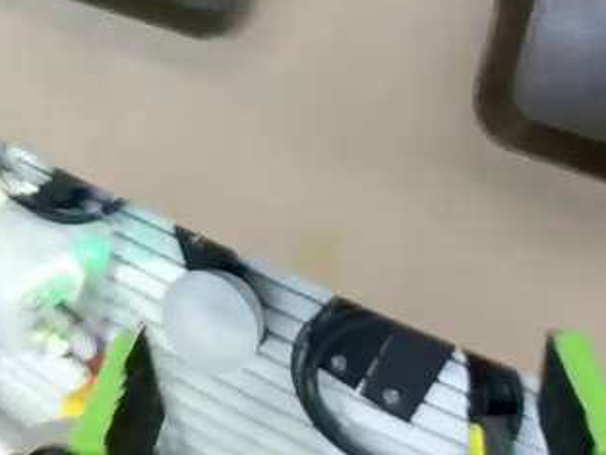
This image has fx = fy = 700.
### Work out how far point [233, 157] is from the camera's viewpoint. [cm]
54.2

### Work out how far point [452, 179] is from the camera's viewpoint. [cm]
47.5

### Work out how far point [575, 200] is from the camera's viewpoint. [cm]
44.2

